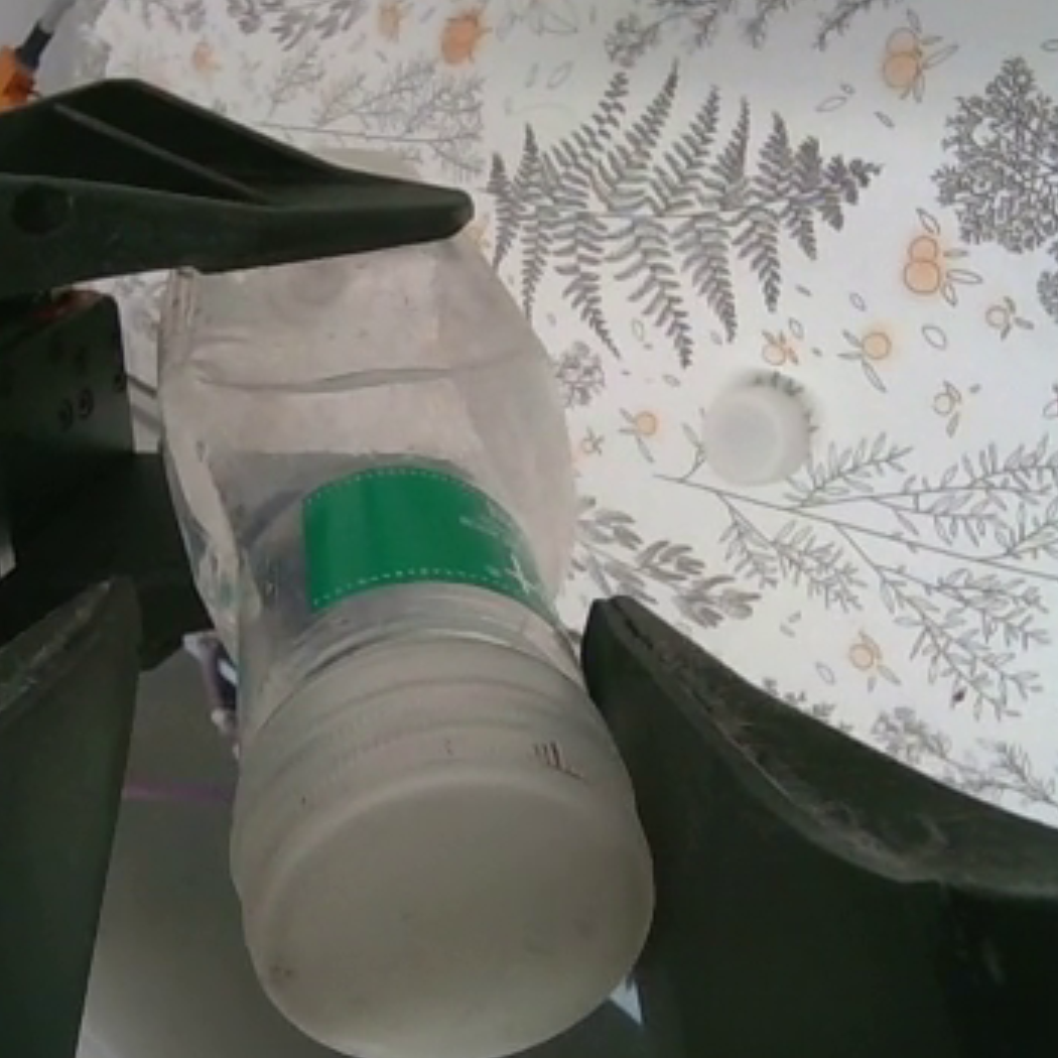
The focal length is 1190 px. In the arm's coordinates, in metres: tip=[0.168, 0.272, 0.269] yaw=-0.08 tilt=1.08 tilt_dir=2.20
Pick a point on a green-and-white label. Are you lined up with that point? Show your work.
Green-and-white label: at (382, 524)
Going straight down, the gripper lands at: (357, 610)
Error right in the picture ≈ 0.006 m
Error up in the picture ≈ 0.013 m
Picture right, in the arm's axes = (cos(yaw), sin(yaw)) = (cos(-0.08), sin(-0.08)) = (0.997, -0.080)
Picture up, in the arm's axes = (-sin(yaw), cos(yaw)) = (0.080, 0.997)
Move = error right × picture right + error up × picture up = 0.006 × (0.997, -0.080) + 0.013 × (0.080, 0.997) = (0.007, 0.012) m
Target = tip + move = (0.168, 0.272) + (0.007, 0.012) = (0.175, 0.284) m
Length of the move = √(0.007² + 0.012²) = 0.014 m
Lined up (within 0.02 m)? 0.014 < 0.02, so yes
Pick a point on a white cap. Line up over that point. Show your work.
White cap: at (442, 872)
Going straight down, the gripper lands at: (357, 610)
Error right in the picture ≈ 0.041 m
Error up in the picture ≈ -0.011 m
Picture right, in the arm's axes = (cos(yaw), sin(yaw)) = (cos(-0.08), sin(-0.08)) = (0.997, -0.080)
Picture up, in the arm's axes = (-sin(yaw), cos(yaw)) = (0.080, 0.997)
Move = error right × picture right + error up × picture up = 0.041 × (0.997, -0.080) + (-0.011) × (0.080, 0.997) = (0.040, -0.014) m
Target = tip + move = (0.168, 0.272) + (0.040, -0.014) = (0.208, 0.258) m
Length of the move = √(0.040² + (-0.014)²) = 0.042 m
Lined up to begin with (within 0.02 m)? 0.042 ≥ 0.02, so no
